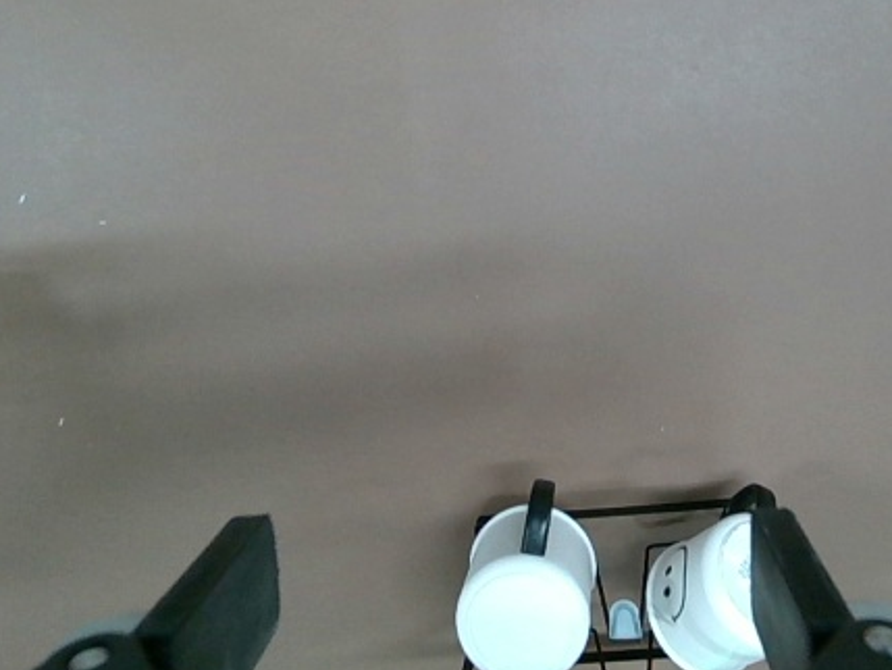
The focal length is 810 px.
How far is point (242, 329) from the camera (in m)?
0.656
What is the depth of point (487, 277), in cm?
64.5
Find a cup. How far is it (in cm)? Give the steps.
Position in the image: (525, 604)
Edges: (466, 576), (590, 590)
Span in pixels = sqrt((590 - 466)^2 + (590 - 576)^2) = 125 px
Physical span ≈ 8.3 cm
Distance from the camera = focal length * physical span / span in pixels = 810 * 8.3 / 125 = 53.8 cm
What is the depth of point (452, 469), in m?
0.668
